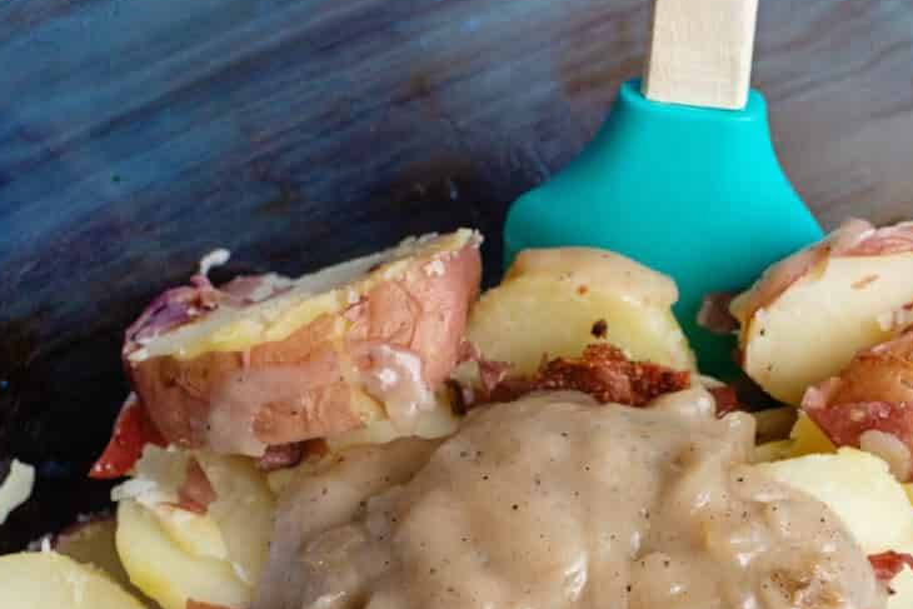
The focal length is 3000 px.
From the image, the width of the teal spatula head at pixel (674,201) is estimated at 4.5 cm.
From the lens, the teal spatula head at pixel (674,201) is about 48.0 cm away.
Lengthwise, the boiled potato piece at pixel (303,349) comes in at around 5.2 cm.
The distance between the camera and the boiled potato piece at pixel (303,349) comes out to 44.8 cm.
